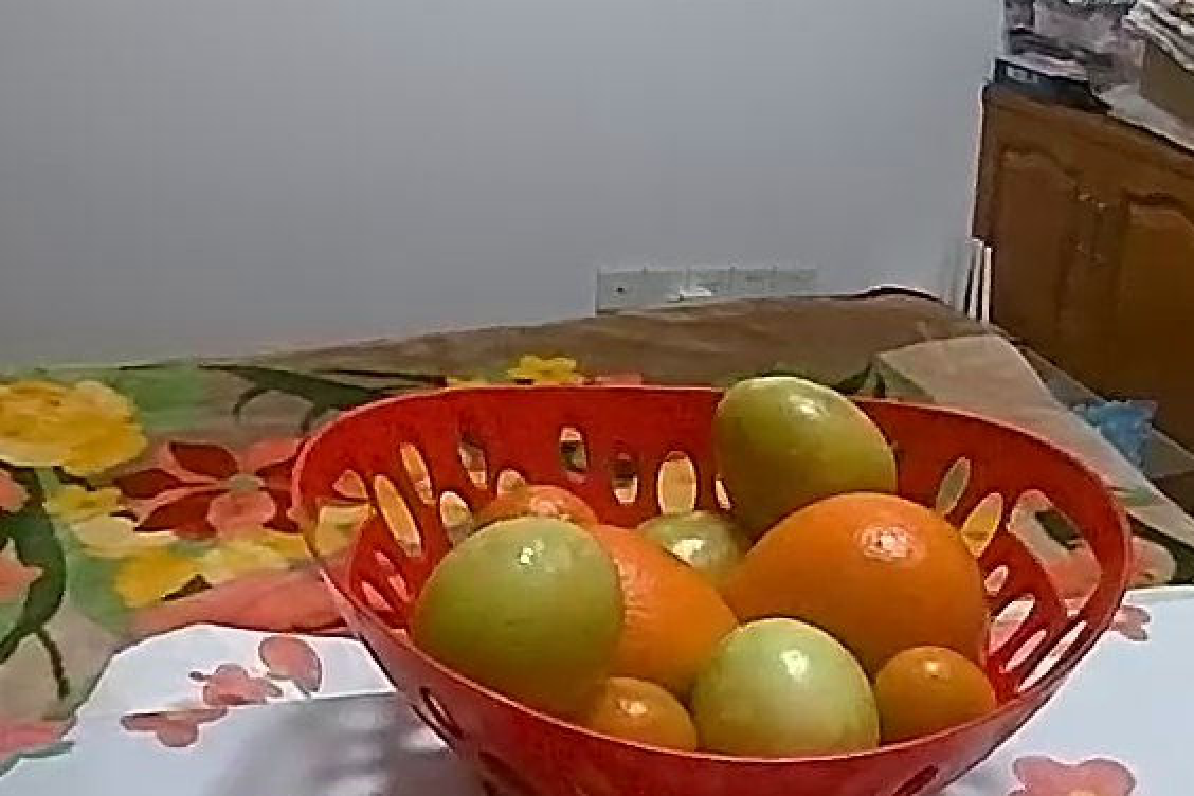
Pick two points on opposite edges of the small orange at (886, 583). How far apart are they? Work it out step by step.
Physical size: about 7.2 cm
Edge pixels: (762, 536), (988, 622)
Size in pixels = sqrt((988 - 762)^2 + (622 - 536)^2) = 242 px
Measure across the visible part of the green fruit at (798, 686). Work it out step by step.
Physical size: about 4.5 cm
Edge pixels: (695, 686), (869, 686)
Size in pixels = 869 - 695 = 174 px
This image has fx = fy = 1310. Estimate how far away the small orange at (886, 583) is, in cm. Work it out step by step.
Depth = focal length * physical size / size in pixels = 1310 * 7.2 / 242 = 39.0 cm
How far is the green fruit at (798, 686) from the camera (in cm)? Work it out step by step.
Depth = focal length * physical size / size in pixels = 1310 * 4.5 / 174 = 33.9 cm
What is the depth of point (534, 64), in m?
2.096
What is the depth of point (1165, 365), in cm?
186.7
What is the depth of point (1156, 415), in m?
1.900
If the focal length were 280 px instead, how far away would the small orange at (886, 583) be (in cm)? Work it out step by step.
Depth = focal length * physical size / size in pixels = 280 * 7.2 / 242 = 8.3 cm
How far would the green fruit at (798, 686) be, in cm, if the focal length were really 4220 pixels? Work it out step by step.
Depth = focal length * physical size / size in pixels = 4220 * 4.5 / 174 = 109.1 cm
